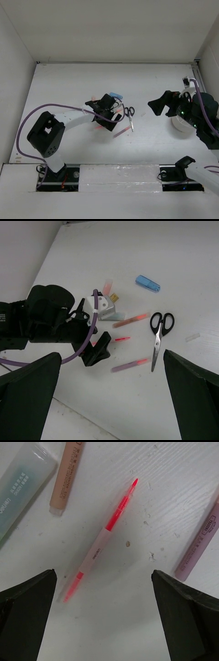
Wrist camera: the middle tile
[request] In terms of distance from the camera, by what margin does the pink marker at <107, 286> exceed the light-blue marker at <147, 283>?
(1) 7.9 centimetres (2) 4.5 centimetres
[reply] (1) 7.9 centimetres
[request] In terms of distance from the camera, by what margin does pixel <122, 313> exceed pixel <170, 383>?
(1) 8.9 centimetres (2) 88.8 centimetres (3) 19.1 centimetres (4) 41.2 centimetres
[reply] (4) 41.2 centimetres
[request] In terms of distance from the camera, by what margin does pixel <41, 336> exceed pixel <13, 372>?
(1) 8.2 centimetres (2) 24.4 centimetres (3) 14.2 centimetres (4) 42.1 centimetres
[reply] (2) 24.4 centimetres
